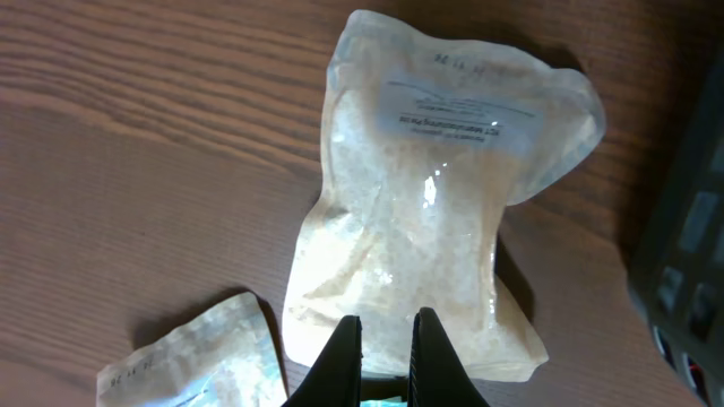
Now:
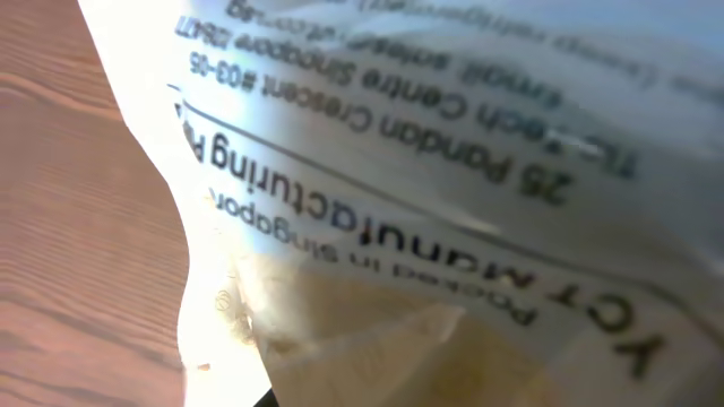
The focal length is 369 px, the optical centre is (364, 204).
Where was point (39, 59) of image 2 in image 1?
out of view
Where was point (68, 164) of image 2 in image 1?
out of view
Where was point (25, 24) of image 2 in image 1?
out of view
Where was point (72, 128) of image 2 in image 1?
out of view
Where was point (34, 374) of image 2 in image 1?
out of view
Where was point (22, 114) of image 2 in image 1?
out of view
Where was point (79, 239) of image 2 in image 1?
out of view
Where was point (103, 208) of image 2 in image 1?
out of view
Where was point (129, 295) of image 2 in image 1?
[33, 312]
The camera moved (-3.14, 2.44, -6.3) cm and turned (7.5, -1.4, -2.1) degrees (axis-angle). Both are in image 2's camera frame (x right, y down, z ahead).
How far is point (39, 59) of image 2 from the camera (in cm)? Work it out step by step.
In image 1: out of view, so can't triangulate
Depth by eye: about 33.6 cm
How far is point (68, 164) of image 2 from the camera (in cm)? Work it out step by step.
In image 1: out of view, so can't triangulate
Depth by eye: about 33.3 cm
